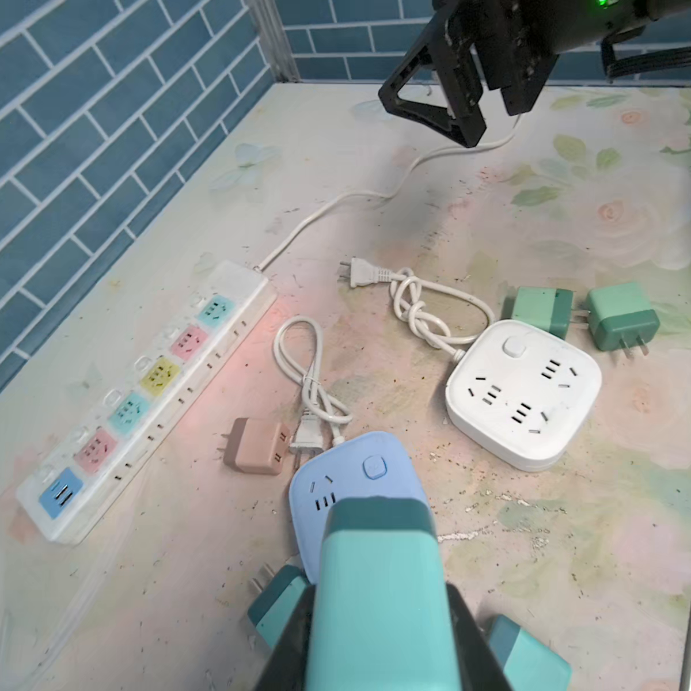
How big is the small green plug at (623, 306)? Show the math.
Actual size ≈ 5.1 cm
Edge pixels: (622, 284), (625, 349)
Size in pixels = √((625 − 622)² + (349 − 284)²) = 65 px
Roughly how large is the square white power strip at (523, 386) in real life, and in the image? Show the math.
Actual size ≈ 10.2 cm
Edge pixels: (484, 447), (556, 337)
Size in pixels = √((556 − 484)² + (447 − 337)²) = 131 px
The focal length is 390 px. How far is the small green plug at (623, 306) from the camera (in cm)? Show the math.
Depth = focal length × actual size ÷ size in pixels = 390 × 5.1 ÷ 65 = 30.6 cm
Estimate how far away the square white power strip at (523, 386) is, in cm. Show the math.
Depth = focal length × actual size ÷ size in pixels = 390 × 10.2 ÷ 131 = 30.4 cm
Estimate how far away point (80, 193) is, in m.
0.51
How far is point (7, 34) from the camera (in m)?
0.42
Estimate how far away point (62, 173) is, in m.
0.49
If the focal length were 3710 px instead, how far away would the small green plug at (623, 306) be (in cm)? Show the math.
Depth = focal length × actual size ÷ size in pixels = 3710 × 5.1 ÷ 65 = 291.1 cm
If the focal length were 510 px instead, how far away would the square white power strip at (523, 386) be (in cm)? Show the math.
Depth = focal length × actual size ÷ size in pixels = 510 × 10.2 ÷ 131 = 39.7 cm
